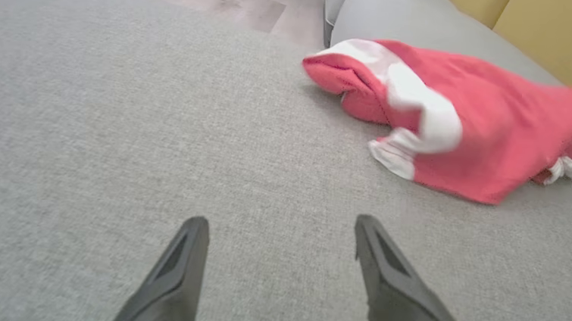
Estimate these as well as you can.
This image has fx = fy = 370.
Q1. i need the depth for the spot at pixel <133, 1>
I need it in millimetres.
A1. 403 mm

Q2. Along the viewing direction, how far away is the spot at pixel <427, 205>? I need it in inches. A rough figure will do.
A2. 9 in

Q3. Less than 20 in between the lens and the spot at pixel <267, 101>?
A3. yes

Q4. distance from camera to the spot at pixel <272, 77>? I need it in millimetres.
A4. 313 mm

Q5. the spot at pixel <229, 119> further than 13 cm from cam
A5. yes

